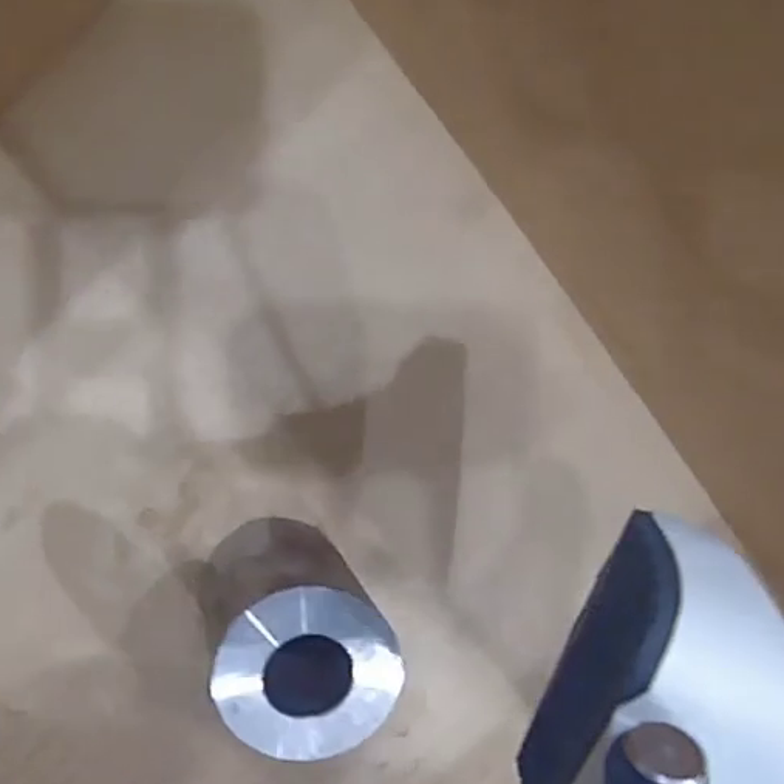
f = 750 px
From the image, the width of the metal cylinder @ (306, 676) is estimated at 37 mm.
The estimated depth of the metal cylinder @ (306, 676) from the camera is 156 mm.
